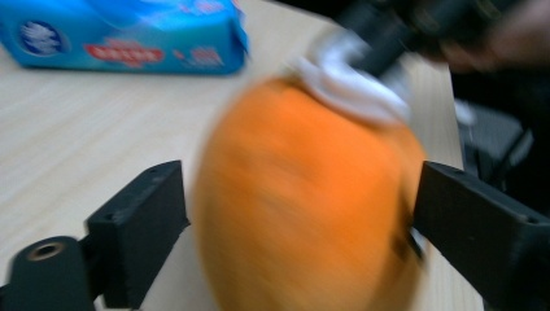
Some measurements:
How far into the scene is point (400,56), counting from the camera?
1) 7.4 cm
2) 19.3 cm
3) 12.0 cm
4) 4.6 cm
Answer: 3
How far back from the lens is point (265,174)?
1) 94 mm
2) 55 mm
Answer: 1
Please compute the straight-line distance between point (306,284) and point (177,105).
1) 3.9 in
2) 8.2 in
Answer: 2
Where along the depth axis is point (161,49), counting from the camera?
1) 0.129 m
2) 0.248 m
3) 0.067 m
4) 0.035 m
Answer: 2
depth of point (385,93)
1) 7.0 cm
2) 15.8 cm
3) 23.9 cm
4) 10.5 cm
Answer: 4
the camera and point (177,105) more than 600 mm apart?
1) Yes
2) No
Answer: 2
